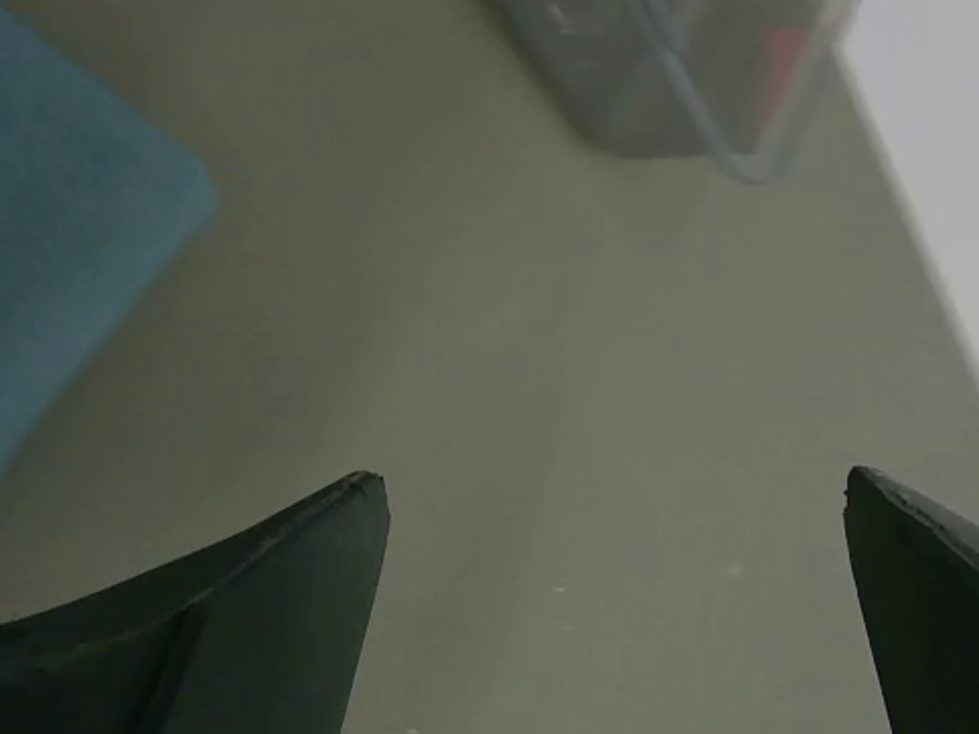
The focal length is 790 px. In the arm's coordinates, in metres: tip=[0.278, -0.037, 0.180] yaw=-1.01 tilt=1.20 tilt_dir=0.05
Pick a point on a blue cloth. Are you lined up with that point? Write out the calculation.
Blue cloth: at (78, 201)
Going straight down, the gripper lands at: (215, 472)
Offset right in the picture ≈ -0.052 m
Offset up in the picture ≈ 0.070 m
Picture right, in the arm's axes = (cos(yaw), sin(yaw)) = (cos(-1.01), sin(-1.01)) = (0.532, -0.847)
Picture up, in the arm's axes = (-sin(yaw), cos(yaw)) = (0.847, 0.532)
Move = offset right × picture right + offset up × picture up = -0.052 × (0.532, -0.847) + 0.070 × (0.847, 0.532) = (0.032, 0.081) m
Target = tip + move = (0.278, -0.037) + (0.032, 0.081) = (0.310, 0.044) m
Distance to move = √(0.032² + 0.081²) = 0.087 m
Lined up (within 0.02 m)? 0.087 ≥ 0.02, so no
